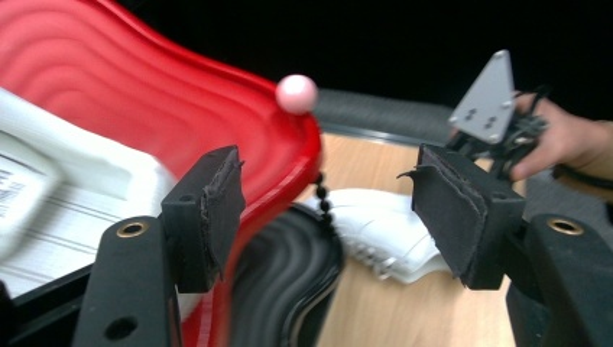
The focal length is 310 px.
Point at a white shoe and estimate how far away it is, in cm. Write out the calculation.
Location: (386, 239)
Opposite edges: (359, 188), (410, 282)
Size in the image = √((410 - 359)² + (282 - 188)²) = 107 px
Physical size ≈ 15.0 cm
Distance = focal length × physical size / size in the image = 310 × 15.0 / 107 = 43.5 cm
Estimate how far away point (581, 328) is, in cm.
4.8
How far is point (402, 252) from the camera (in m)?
0.42
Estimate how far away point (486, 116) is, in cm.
31.5
